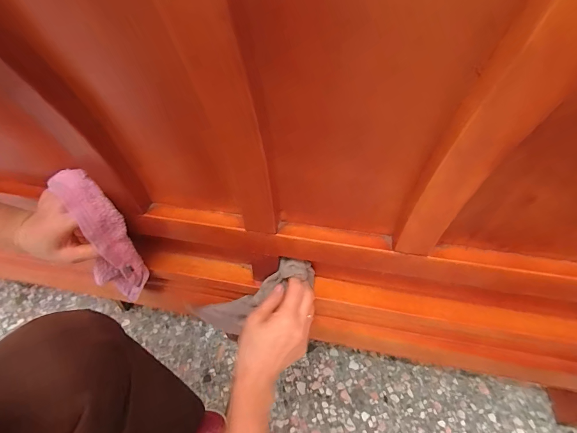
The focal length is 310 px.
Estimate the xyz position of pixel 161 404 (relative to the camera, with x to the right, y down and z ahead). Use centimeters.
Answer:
(-18.1, 27.0, 43.9)

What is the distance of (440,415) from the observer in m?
0.65

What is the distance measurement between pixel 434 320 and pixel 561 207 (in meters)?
0.22

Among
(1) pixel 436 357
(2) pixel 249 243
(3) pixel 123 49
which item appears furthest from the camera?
(1) pixel 436 357

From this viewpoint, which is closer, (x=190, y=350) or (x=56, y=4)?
(x=56, y=4)

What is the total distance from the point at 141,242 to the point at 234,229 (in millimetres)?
181

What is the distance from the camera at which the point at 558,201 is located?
271 millimetres

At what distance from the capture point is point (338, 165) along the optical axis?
30.4 centimetres

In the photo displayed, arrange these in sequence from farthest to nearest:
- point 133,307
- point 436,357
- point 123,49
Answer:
point 133,307, point 436,357, point 123,49

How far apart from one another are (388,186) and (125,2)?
293mm

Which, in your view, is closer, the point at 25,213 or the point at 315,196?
the point at 315,196

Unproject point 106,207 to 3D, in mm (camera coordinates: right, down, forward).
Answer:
(-219, -11, 369)

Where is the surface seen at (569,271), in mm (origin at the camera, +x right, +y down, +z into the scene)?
(302, 59, 330)

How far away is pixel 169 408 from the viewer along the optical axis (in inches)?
17.40

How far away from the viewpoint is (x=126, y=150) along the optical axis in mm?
353

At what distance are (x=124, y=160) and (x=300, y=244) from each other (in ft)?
0.75

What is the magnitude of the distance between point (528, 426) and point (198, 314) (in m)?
0.72

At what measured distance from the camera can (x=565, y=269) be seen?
331 mm

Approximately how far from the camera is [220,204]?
39.4cm

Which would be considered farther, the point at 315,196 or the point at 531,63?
the point at 315,196

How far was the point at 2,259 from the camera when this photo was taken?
575 millimetres

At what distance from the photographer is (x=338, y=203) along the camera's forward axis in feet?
1.11

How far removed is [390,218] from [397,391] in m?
0.54
